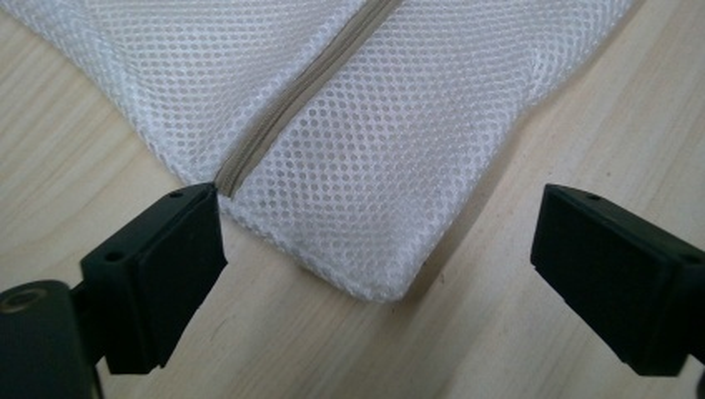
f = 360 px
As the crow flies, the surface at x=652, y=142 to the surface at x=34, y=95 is 250 millimetres.
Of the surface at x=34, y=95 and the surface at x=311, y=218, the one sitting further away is the surface at x=34, y=95.
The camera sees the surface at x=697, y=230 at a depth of 130 millimetres.
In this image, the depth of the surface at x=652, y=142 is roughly 138 millimetres.
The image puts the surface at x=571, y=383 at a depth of 120 millimetres.
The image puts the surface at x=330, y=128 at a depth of 132 millimetres.
